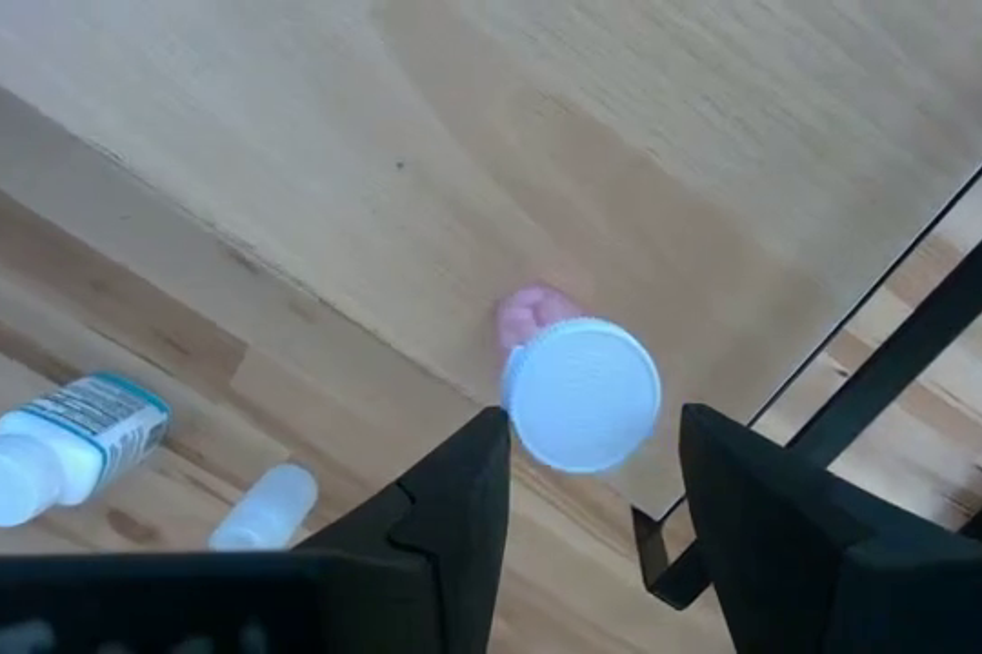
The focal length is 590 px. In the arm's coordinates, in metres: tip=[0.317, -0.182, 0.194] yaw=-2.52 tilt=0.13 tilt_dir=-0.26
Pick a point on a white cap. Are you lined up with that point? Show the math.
White cap: pixel (582, 384)
Where the gripper would land: (606, 429)
Error right in the image ≈ -0.005 m
Error up in the image ≈ 0.011 m
Image right, in the arm's axes = (cos(yaw), sin(yaw)) = (cos(-2.52), sin(-2.52)) = (-0.813, -0.582)
Image up, in the arm's axes = (-sin(yaw), cos(yaw)) = (0.582, -0.813)
Move = error right × image right + error up × image up = -0.005 × (-0.813, -0.582) + 0.011 × (0.582, -0.813) = (0.010, -0.006) m
Target = tip + move = (0.317, -0.182) + (0.010, -0.006) = (0.327, -0.188) m
Length of the move = √(0.010² + (-0.006)²) = 0.012 m
Lined up (within 0.02 m)? 0.012 < 0.02, so yes
